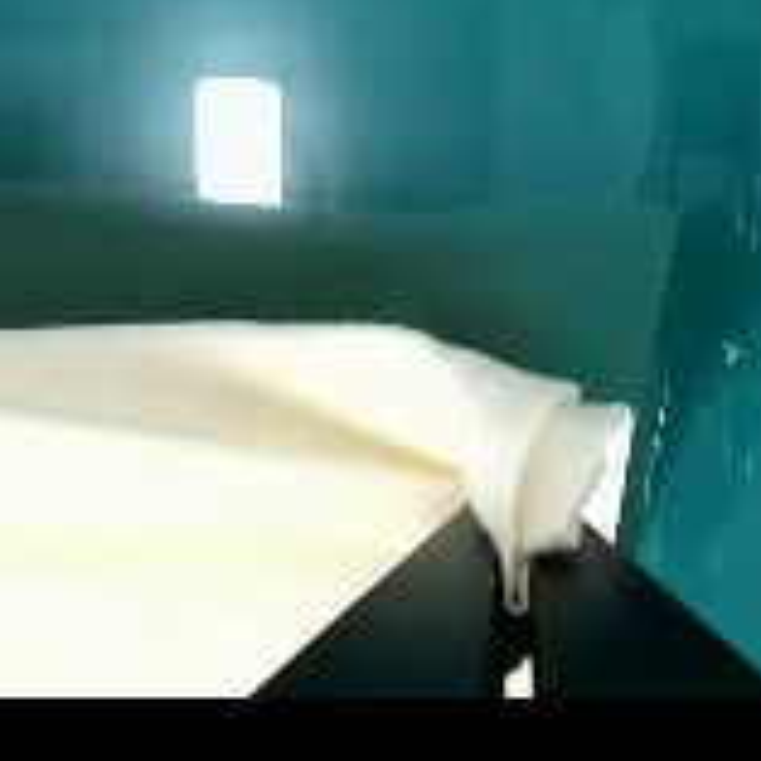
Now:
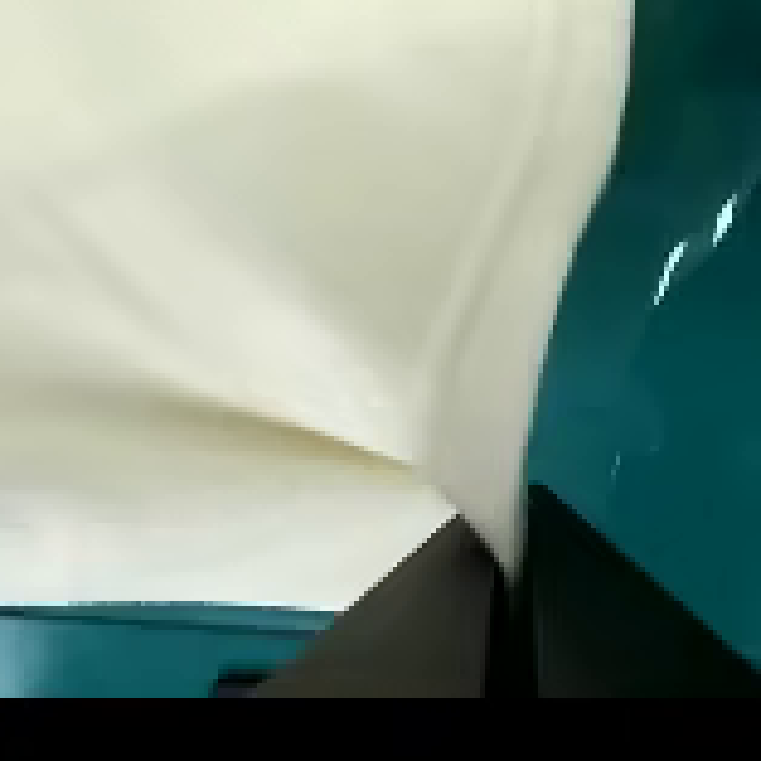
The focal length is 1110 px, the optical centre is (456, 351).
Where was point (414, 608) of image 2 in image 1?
on the gripper
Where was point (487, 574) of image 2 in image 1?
on the gripper
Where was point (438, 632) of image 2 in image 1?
on the gripper
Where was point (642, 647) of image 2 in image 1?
on the gripper
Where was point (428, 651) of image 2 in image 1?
on the gripper
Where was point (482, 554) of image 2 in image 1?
on the gripper
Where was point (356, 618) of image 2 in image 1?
on the gripper
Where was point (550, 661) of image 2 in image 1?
on the gripper
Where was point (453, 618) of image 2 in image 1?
on the gripper
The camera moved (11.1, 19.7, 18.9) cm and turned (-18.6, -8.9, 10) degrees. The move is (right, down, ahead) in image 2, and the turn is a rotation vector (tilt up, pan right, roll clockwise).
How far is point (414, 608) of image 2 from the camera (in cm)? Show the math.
In image 1: it moves with the camera, so can't triangulate
Estimated depth ≈ 12.2 cm
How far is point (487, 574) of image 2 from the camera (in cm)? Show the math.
In image 1: it moves with the camera, so can't triangulate
Estimated depth ≈ 13.3 cm
